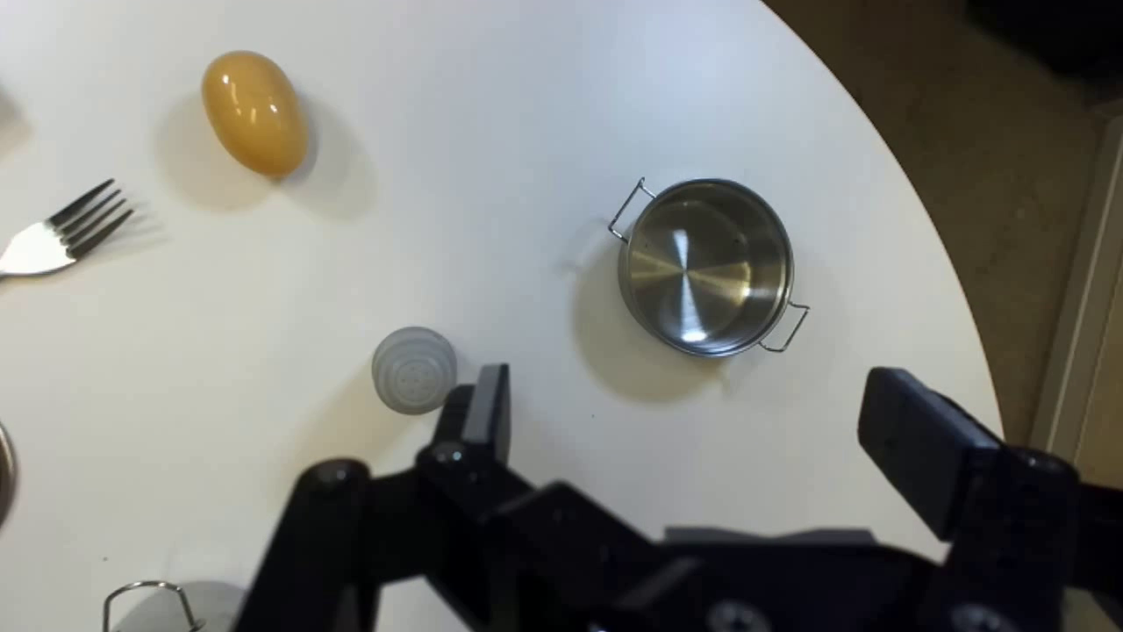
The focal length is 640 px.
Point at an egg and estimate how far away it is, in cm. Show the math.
Pixel: (251, 102)
Edge pixels: (216, 134), (296, 94)
Apparent size = sqrt((296 - 216)**2 + (134 - 94)**2) = 89 px
True size ~ 4.1 cm
Distance = focal length * true size / apparent size = 640 * 4.1 / 89 = 29.5 cm
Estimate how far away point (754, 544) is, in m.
0.10
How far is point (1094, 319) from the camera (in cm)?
145.8
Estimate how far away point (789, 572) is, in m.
0.09
